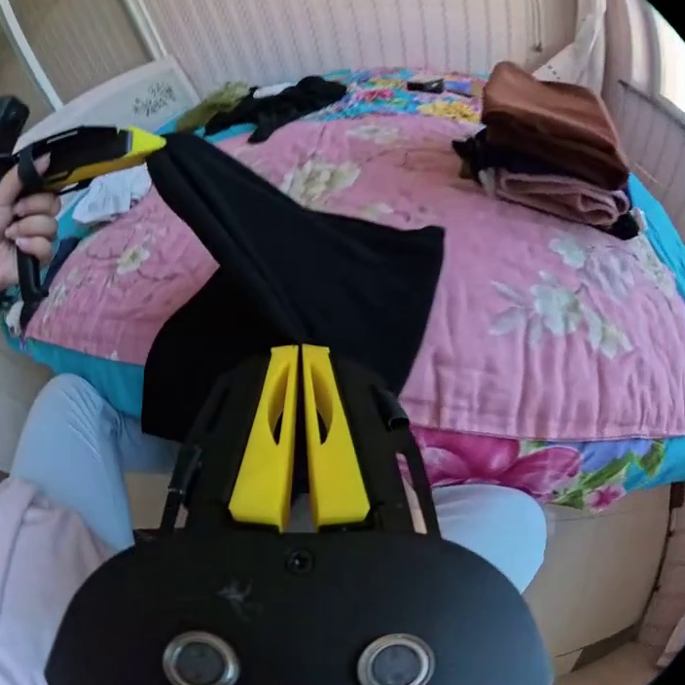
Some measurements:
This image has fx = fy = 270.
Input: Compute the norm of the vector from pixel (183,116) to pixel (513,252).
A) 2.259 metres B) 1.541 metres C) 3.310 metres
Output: B
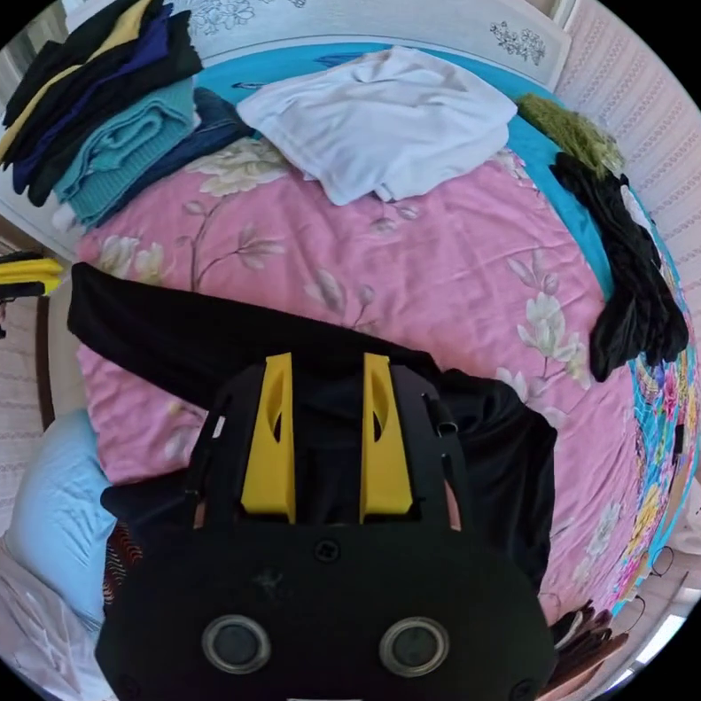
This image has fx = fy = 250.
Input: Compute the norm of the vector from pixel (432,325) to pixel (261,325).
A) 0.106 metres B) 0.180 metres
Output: B
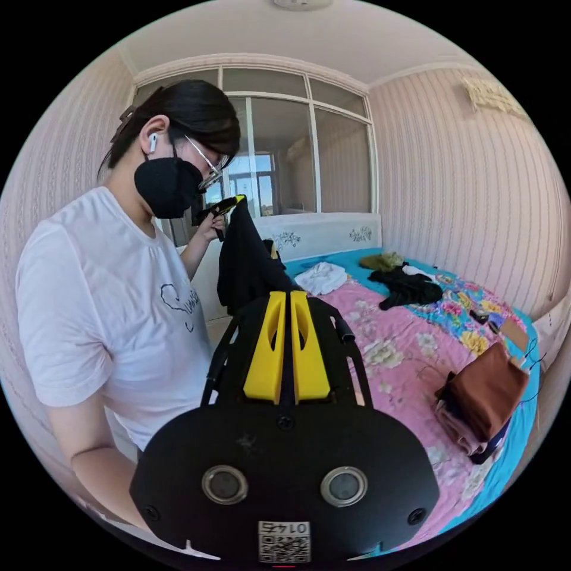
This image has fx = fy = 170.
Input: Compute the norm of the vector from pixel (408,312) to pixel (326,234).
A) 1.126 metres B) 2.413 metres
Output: A
